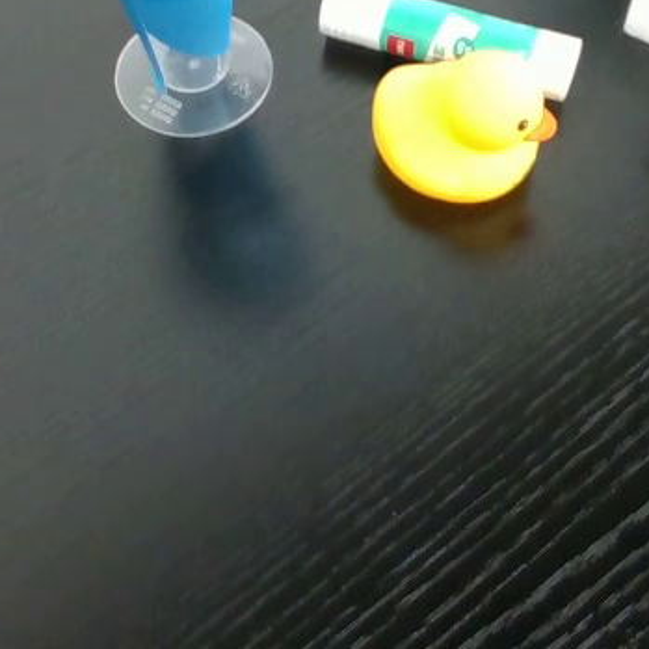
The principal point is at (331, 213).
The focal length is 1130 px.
Q: Camera-frame coordinates of the duck (x right, y down, z forward), in cm?
A: (3.8, -2.5, 32.5)
